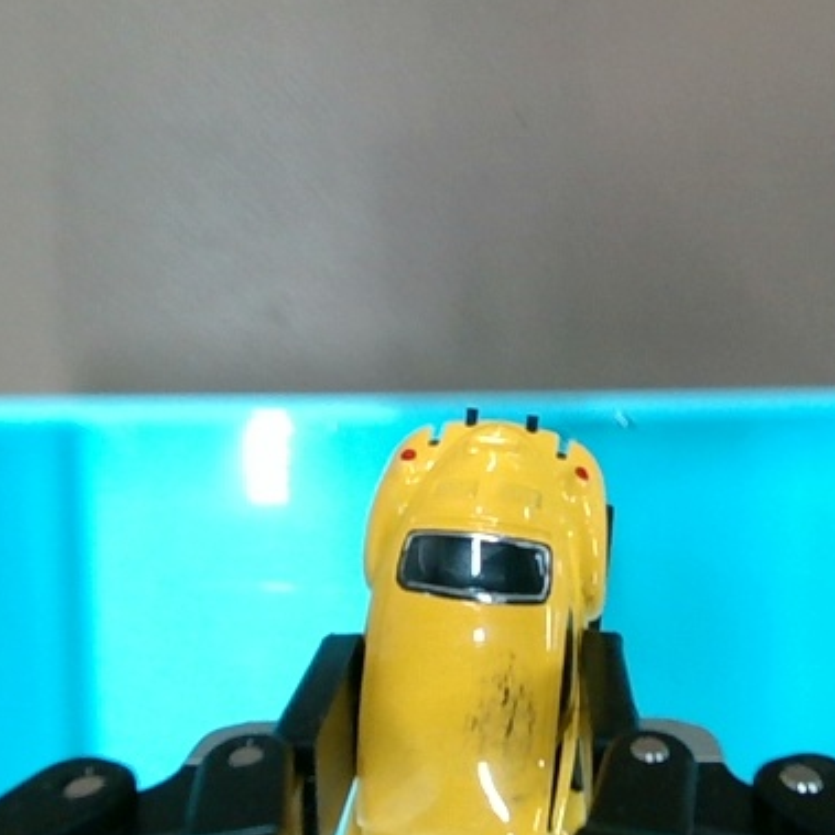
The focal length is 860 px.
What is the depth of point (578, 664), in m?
0.15
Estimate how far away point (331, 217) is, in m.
0.30
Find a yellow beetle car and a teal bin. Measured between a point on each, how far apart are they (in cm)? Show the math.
Yellow beetle car: pixel (488, 523), depth ≈ 14.4 cm
Teal bin: pixel (71, 578), depth ≈ 28.9 cm
Difference in the image plane ≈ 15.5 cm
Depth difference = 28.9 − 14.4 = 14.5 cm
Total distance = √(difference in the image plane² + depth difference²) = √(15.5² + 14.5²) = 21.2 cm
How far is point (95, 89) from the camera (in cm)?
29.3
